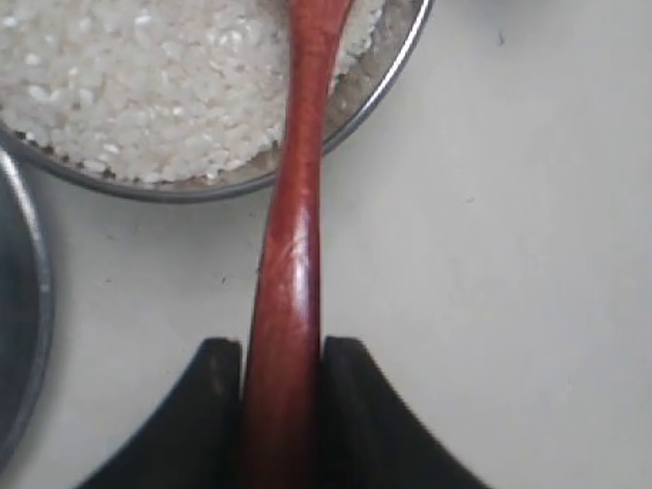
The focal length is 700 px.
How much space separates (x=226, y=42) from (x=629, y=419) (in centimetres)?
42.1

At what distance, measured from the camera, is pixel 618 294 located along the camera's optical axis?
42.7 centimetres

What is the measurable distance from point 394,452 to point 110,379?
182 millimetres

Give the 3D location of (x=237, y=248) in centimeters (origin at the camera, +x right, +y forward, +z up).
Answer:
(-3.3, 25.8, -0.2)

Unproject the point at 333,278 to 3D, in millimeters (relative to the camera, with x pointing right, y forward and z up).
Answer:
(3, 290, -14)

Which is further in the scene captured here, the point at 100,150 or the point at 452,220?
the point at 452,220

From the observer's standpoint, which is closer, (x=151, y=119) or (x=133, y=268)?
(x=151, y=119)

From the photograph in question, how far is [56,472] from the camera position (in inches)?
9.58

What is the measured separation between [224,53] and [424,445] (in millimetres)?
115

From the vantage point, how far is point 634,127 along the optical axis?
0.38 m

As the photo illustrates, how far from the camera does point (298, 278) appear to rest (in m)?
0.11

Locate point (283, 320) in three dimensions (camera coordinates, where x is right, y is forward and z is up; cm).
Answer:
(-0.6, 10.5, -1.1)

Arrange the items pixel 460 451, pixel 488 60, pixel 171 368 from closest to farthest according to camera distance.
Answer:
pixel 171 368
pixel 488 60
pixel 460 451

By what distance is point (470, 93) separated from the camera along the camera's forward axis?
0.992ft

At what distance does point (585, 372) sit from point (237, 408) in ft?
1.23

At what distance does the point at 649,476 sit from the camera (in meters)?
0.53

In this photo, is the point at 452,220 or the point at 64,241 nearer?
the point at 64,241

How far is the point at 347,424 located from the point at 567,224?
1.020ft

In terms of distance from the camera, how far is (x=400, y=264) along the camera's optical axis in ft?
1.02

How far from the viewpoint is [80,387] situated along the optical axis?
0.780 ft

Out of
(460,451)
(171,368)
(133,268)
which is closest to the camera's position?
(133,268)

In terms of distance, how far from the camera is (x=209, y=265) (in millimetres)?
253

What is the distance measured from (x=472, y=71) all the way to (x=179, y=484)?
0.844 feet
